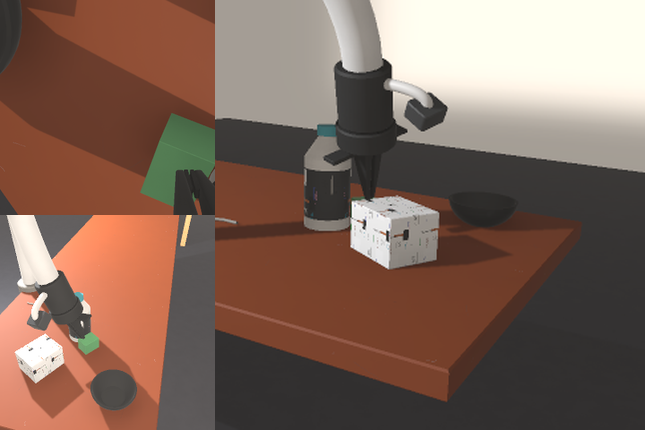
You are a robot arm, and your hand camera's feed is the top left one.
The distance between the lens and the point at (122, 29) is 0.18 m.
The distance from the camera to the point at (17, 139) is 0.26 m.
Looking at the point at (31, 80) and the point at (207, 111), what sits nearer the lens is the point at (207, 111).
